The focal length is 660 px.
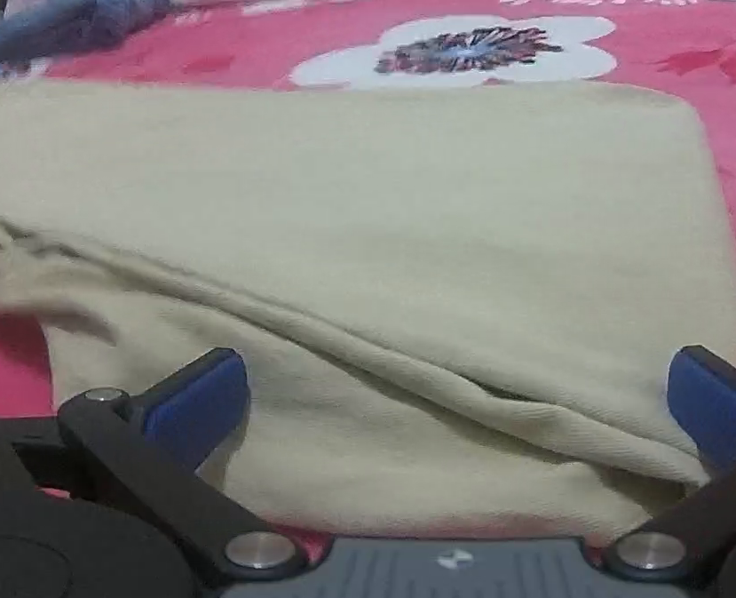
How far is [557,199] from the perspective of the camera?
219mm

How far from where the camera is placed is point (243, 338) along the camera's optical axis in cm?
16.3

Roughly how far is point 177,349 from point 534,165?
0.153m

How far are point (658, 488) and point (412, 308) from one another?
0.076 meters

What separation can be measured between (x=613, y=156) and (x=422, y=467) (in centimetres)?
16.2

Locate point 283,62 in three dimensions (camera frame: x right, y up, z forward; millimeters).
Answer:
(-75, 198, 537)

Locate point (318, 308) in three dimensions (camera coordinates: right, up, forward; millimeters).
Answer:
(-13, -3, 171)

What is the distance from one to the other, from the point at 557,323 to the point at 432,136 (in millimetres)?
146

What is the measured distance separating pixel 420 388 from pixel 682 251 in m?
0.094

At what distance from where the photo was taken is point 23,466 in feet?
0.235

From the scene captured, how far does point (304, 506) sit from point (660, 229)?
13.5 cm

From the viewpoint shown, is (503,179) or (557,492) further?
(503,179)

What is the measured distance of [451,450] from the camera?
14.1cm

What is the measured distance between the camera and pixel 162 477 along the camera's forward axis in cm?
7.5

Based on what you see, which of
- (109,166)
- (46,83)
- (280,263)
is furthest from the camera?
(46,83)

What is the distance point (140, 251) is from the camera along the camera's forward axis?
7.90 inches

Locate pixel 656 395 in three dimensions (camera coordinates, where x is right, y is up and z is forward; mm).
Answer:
(63, -23, 137)

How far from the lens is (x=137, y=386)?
16.1 centimetres

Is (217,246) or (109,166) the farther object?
(109,166)

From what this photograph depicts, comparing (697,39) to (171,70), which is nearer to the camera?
(697,39)

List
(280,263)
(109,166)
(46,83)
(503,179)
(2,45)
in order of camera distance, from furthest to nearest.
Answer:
1. (2,45)
2. (46,83)
3. (109,166)
4. (503,179)
5. (280,263)

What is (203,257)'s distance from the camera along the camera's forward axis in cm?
20.0

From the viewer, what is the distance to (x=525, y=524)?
125 millimetres
